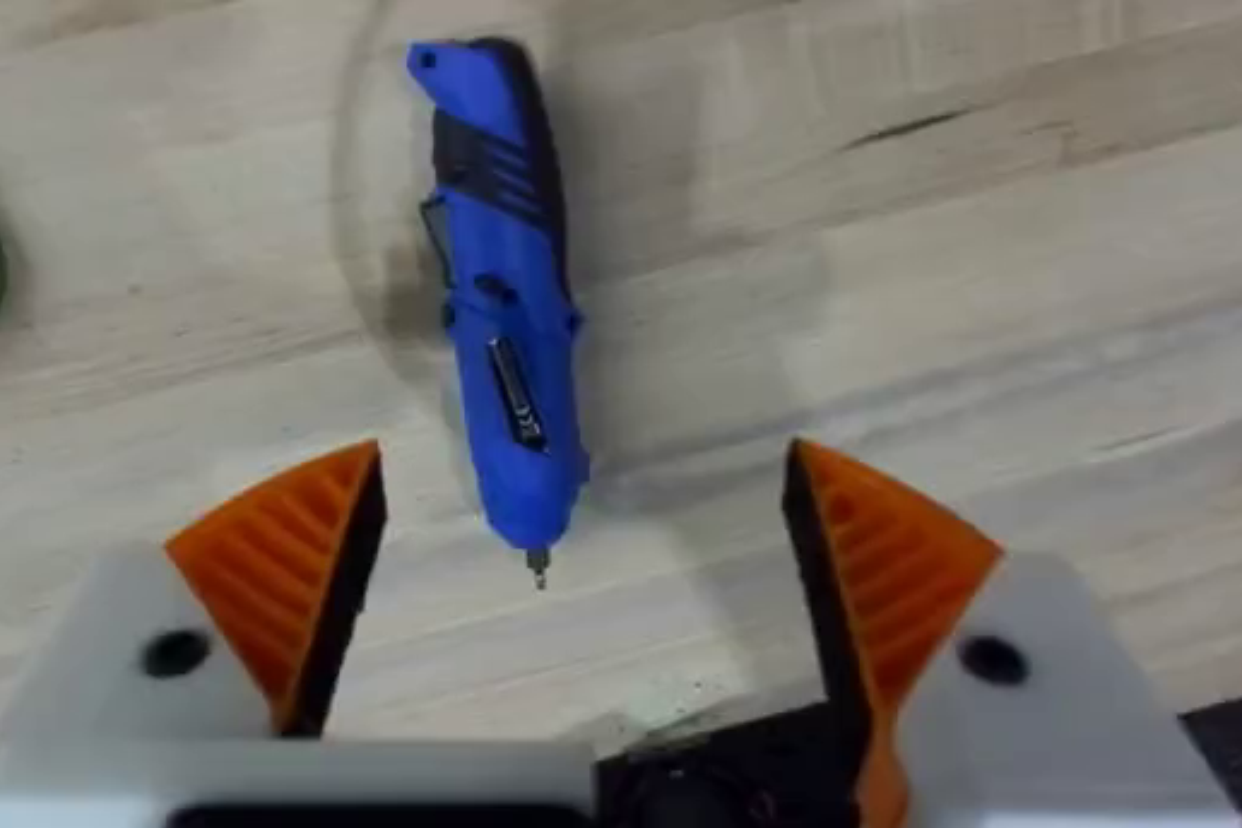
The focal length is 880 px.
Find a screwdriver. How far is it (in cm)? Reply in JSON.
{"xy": [499, 290], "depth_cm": 33.3}
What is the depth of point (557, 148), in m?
0.357
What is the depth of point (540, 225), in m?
0.331
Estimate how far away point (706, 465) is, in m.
0.410
